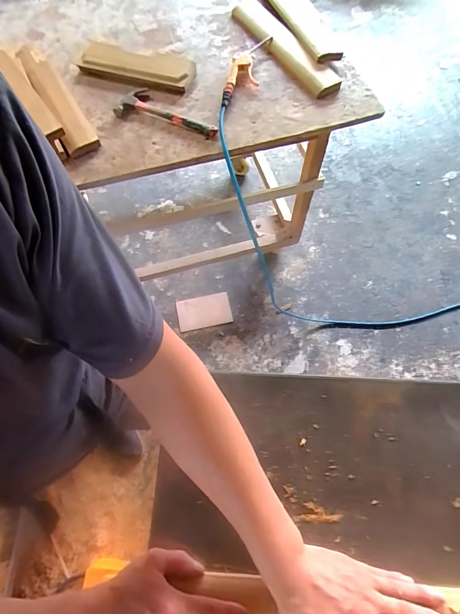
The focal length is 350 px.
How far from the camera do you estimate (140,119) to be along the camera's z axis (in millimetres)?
962

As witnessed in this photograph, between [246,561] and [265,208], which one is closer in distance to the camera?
[246,561]

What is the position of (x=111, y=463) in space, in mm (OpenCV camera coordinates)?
(-435, 572, 1289)

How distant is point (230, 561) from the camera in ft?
1.342

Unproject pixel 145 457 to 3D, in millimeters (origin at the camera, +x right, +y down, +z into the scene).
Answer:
(-312, 558, 1303)

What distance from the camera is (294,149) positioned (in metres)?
1.867

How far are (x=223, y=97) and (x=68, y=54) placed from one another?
1.713 ft

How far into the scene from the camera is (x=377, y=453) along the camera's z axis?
1.504ft

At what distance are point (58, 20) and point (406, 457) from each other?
1636mm

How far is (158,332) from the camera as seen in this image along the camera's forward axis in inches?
13.26

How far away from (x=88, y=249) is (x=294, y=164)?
74.10 inches

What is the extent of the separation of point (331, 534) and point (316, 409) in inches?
5.73

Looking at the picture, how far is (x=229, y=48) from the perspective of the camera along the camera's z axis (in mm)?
1070

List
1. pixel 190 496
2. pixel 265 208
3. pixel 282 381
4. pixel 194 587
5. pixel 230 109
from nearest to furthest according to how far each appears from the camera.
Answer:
pixel 194 587 < pixel 190 496 < pixel 282 381 < pixel 230 109 < pixel 265 208

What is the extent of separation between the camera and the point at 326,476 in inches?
17.56

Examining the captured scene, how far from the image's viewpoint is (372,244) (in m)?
1.691

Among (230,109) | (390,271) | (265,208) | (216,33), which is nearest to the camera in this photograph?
(230,109)

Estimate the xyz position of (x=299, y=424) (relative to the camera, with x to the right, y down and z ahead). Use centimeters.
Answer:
(9.3, 15.8, 47.3)

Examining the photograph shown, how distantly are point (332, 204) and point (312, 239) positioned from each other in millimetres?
249

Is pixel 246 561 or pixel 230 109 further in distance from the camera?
pixel 230 109

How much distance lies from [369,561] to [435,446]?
0.165 m

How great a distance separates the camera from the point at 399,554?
1.338 ft

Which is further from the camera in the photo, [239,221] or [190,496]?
[239,221]
